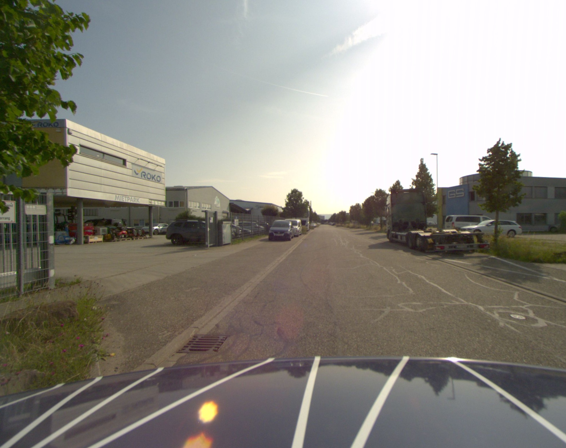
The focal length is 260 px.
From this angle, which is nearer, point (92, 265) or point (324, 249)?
point (92, 265)

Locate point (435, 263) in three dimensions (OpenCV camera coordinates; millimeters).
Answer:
(6282, 1608, 9961)

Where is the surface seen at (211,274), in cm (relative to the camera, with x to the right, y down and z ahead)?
(-218, 162, 869)

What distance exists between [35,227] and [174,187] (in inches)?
1865

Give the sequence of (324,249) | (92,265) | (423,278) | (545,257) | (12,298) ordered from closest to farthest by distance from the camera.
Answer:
(12,298) → (423,278) → (545,257) → (92,265) → (324,249)

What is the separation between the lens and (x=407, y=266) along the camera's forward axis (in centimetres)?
923

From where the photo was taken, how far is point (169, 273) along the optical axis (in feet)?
29.7

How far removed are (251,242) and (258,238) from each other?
11.1ft

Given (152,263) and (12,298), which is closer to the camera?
(12,298)

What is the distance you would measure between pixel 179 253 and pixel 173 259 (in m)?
2.28

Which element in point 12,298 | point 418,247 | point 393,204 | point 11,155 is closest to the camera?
point 11,155

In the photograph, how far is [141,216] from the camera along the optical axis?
48.2 meters

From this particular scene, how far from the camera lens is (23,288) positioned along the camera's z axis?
6.23m

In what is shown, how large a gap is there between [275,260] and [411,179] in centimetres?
1474

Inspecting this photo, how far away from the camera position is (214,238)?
16020 mm

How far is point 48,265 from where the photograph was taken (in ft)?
21.6

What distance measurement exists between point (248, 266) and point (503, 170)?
38.0ft

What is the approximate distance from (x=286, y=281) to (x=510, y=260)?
902cm

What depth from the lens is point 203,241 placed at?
59.7ft

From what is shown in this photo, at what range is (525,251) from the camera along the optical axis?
9.14 meters

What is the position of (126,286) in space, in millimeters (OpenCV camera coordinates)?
(-3956, 1608, 7357)

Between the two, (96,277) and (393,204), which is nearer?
(96,277)

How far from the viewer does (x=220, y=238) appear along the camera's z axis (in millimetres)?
16317
